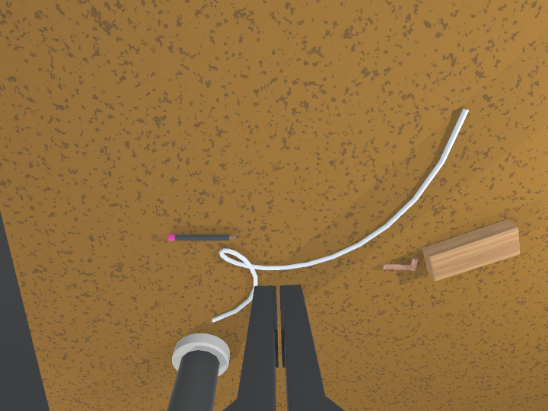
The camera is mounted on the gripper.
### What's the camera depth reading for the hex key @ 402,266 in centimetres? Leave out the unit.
41.3

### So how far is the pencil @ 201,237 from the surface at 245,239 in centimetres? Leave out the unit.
5.7

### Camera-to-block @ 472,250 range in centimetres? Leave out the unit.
38.2

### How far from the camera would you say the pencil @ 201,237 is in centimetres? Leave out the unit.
38.1

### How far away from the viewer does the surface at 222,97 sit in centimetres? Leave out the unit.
31.3

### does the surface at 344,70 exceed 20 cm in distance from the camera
Yes

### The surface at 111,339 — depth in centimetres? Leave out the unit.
47.1

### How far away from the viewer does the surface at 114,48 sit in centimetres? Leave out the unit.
29.1

